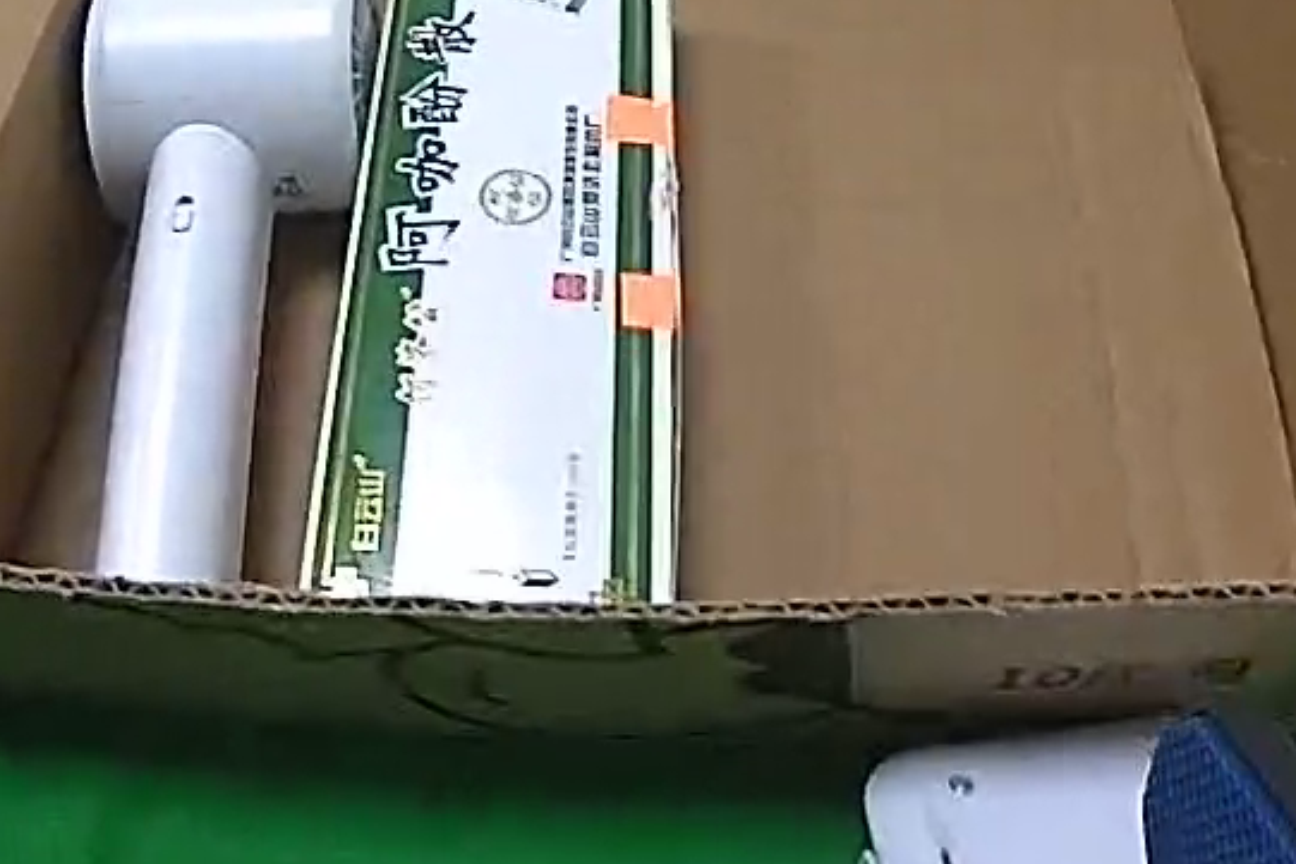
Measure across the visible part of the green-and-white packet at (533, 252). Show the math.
Real span ~ 6.1 cm
Opposite edges: (357, 249), (674, 256)
Apparent span = sqrt((674 - 357)**2 + (256 - 249)**2) = 317 px
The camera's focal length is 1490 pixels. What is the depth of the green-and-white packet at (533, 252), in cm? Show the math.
Depth = focal length * real span / apparent span = 1490 * 6.1 / 317 = 28.7 cm
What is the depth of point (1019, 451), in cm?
28.3
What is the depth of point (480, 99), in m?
0.31
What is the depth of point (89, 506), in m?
0.28
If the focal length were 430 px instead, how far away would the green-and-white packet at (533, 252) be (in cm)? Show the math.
Depth = focal length * real span / apparent span = 430 * 6.1 / 317 = 8.3 cm
